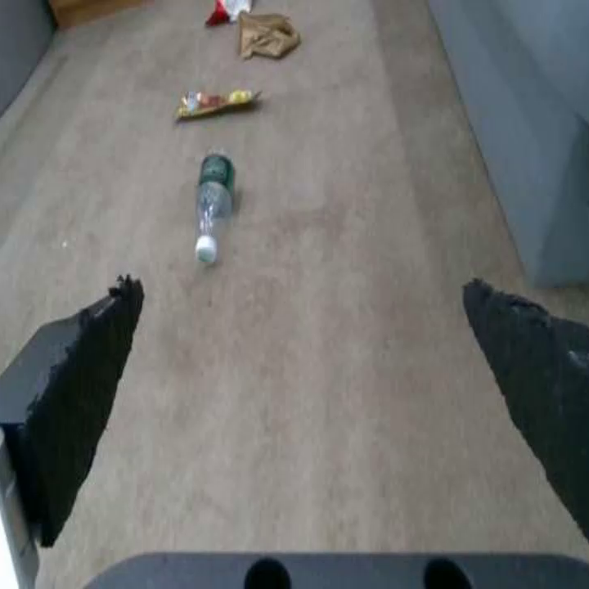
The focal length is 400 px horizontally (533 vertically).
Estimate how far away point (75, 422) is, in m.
0.082
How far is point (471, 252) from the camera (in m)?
0.514
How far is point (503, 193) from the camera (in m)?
0.522
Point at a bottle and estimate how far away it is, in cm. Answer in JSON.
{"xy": [216, 178], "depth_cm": 64.0}
